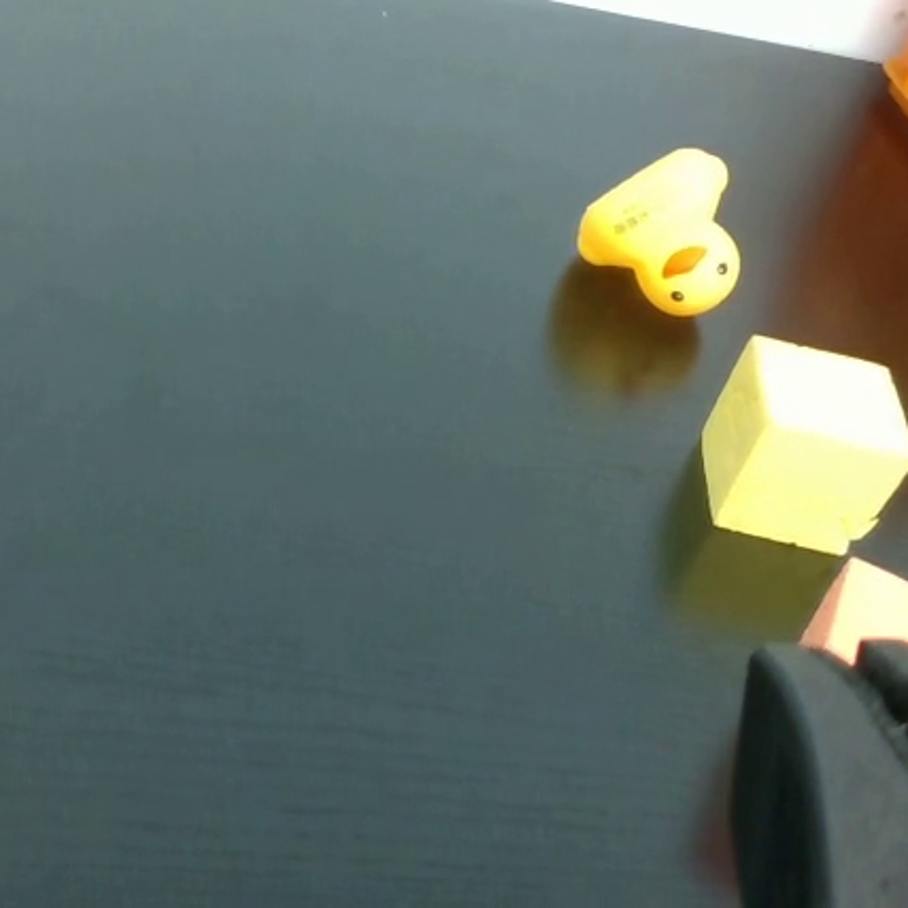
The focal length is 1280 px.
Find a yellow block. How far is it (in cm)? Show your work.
Location: (809, 451)
Endpoints: (707, 423), (906, 471)
Apparent span = sqrt((906 - 707)**2 + (471 - 423)**2) = 205 px
Actual span ~ 5.2 cm
Distance from the camera = focal length * actual span / apparent span = 1280 * 5.2 / 205 = 32.5 cm
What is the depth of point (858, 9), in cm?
57.0
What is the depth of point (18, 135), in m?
0.397
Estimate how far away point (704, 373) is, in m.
0.373
